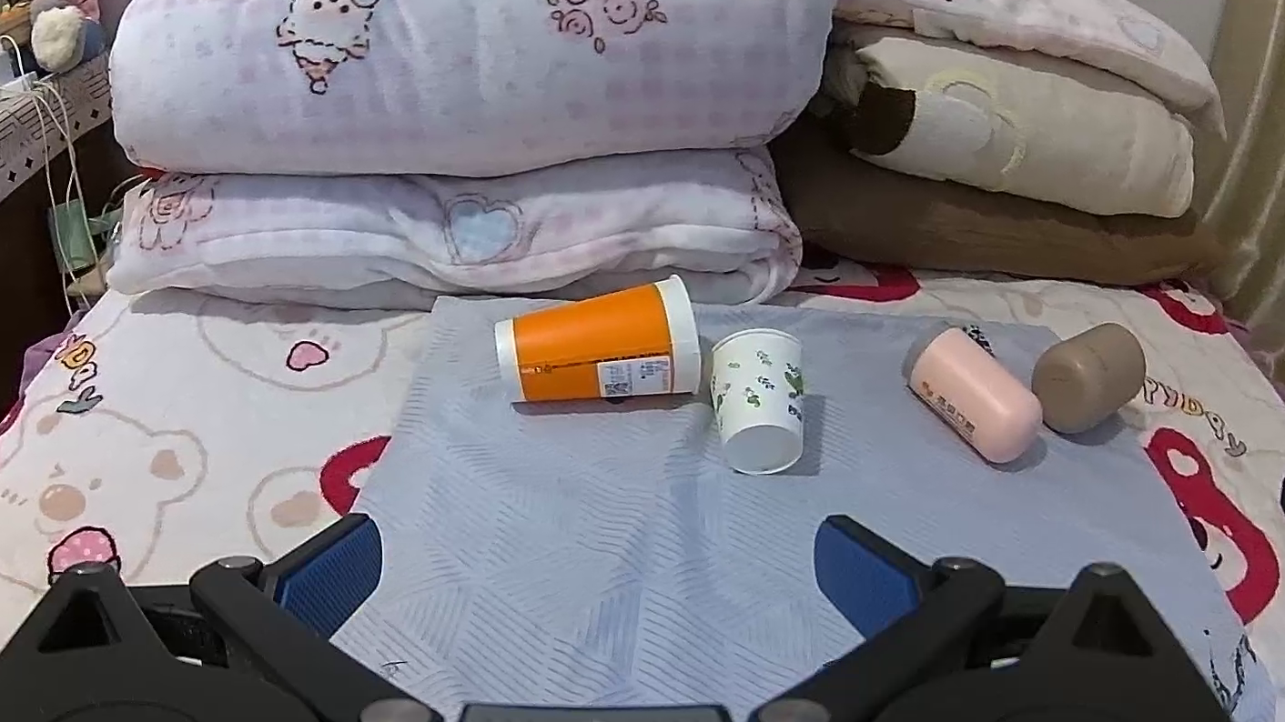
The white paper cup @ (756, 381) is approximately 6.0cm in width.
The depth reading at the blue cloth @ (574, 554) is 38.4cm.
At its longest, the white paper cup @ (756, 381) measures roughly 9.7cm.
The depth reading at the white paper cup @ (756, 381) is 42.2cm.
